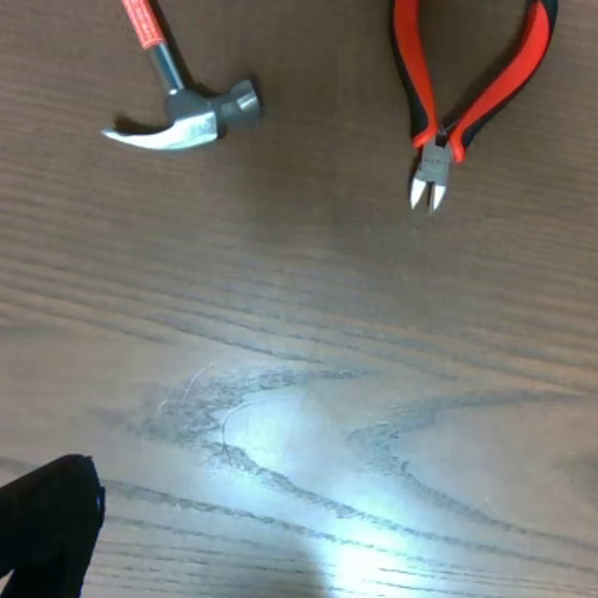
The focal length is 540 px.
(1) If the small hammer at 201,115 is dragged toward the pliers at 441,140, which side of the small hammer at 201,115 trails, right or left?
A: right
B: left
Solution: B
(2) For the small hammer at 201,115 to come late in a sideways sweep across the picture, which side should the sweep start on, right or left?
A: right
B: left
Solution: A
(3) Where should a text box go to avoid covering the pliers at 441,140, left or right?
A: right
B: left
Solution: B
